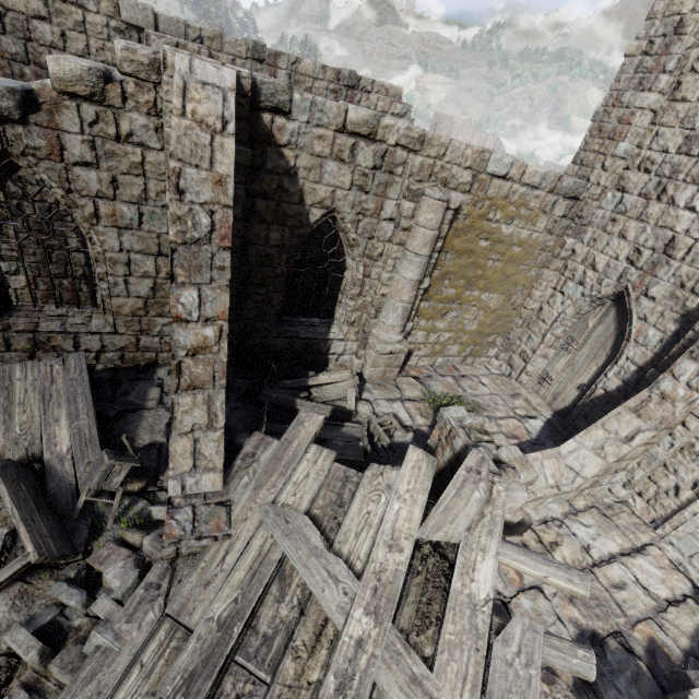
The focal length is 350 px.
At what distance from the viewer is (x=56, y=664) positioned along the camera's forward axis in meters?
3.85

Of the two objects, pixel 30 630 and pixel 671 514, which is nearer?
pixel 30 630

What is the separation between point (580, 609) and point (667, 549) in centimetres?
331

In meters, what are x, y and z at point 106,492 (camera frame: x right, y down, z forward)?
(-3.89, 2.28, 5.59)

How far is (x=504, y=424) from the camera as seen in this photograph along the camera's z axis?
32.0 ft

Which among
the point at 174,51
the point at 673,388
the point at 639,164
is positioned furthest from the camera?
the point at 639,164

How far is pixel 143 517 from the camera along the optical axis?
18.2 ft

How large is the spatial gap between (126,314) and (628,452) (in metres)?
11.0

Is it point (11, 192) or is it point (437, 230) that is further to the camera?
point (11, 192)

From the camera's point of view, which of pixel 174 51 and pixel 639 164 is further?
pixel 639 164

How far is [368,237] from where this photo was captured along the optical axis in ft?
26.4

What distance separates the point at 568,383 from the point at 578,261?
351 cm

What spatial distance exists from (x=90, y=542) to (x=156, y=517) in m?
0.87

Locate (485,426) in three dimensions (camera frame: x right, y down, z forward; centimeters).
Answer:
(256, 145, 659)

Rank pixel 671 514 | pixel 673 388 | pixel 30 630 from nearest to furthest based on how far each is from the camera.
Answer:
pixel 30 630 < pixel 673 388 < pixel 671 514

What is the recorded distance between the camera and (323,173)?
694 cm

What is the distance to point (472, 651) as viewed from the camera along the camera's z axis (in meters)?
3.70

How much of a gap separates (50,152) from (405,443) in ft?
27.8

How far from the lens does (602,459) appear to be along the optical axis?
748 cm

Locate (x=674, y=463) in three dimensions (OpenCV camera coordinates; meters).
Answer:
(7.13, 2.50, 7.66)

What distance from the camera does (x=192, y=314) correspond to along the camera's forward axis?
4.67 meters

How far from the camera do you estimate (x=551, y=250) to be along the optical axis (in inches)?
395

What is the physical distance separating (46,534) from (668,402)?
434 inches
